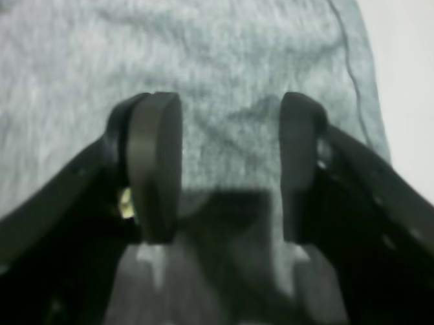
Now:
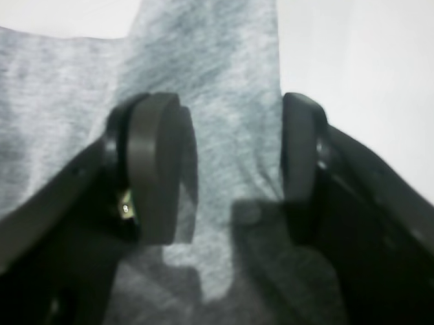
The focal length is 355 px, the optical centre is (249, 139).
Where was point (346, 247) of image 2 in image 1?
on the gripper
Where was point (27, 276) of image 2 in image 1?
on the gripper
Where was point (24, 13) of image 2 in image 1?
out of view
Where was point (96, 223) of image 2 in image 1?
on the gripper
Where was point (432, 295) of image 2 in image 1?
on the gripper
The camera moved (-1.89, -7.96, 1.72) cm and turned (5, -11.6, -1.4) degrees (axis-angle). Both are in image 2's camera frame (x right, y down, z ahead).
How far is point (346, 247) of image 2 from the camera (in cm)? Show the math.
In image 1: it moves with the camera, so can't triangulate
Estimated depth ~ 7.8 cm
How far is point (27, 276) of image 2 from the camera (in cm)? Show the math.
In image 1: it moves with the camera, so can't triangulate
Estimated depth ~ 5.7 cm
